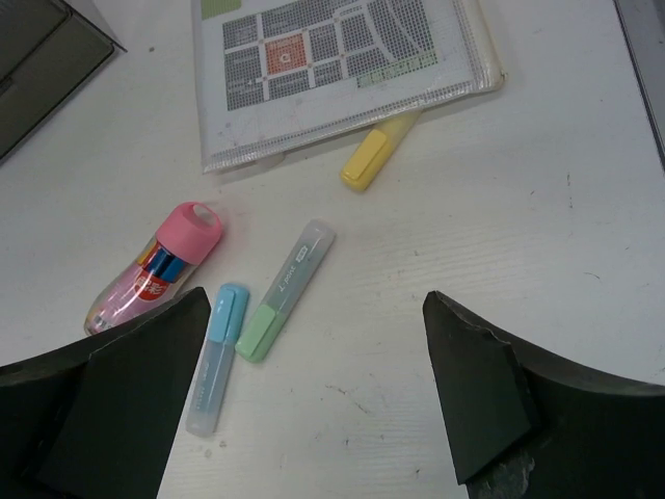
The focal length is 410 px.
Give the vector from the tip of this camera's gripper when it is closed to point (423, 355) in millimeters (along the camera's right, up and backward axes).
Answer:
(68, -51, -129)

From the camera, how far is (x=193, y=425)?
31.1 cm

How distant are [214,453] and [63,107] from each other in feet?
1.262

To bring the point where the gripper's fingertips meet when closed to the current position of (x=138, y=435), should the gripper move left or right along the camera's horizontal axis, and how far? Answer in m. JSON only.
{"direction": "left", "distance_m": 0.041}

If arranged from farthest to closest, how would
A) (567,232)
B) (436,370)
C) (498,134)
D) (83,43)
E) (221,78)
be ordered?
(83,43) > (221,78) > (498,134) > (567,232) > (436,370)

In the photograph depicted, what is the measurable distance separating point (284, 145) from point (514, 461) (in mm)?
277

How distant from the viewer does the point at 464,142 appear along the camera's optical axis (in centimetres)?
29.3

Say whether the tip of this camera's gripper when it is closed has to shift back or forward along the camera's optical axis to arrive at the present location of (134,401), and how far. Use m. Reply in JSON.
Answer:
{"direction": "back", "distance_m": 0.054}

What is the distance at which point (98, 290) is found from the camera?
1.226ft

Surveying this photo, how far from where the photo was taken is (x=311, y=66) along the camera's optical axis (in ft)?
1.069

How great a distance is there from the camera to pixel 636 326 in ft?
0.798

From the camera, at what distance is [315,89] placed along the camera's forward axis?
0.319 metres

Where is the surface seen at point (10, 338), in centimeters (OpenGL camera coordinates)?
(-31.9, -8.2, -39.8)

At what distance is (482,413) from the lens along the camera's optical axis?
0.094 meters

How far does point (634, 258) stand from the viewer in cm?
24.9

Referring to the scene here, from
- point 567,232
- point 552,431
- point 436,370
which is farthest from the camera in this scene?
point 567,232

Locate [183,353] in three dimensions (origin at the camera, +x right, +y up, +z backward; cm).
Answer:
(-4.7, -3.1, -12.7)

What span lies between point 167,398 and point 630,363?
25.9 centimetres

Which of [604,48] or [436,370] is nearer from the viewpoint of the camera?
[436,370]

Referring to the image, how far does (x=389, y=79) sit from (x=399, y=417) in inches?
9.60

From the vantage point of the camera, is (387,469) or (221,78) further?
(221,78)

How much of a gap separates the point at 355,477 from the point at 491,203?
0.211 m

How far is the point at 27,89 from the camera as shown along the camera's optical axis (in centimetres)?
39.5

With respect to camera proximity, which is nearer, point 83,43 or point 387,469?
point 387,469

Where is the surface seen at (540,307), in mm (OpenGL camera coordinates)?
(134, -33, -261)

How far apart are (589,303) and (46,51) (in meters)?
0.499

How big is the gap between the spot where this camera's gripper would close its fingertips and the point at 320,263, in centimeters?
16.3
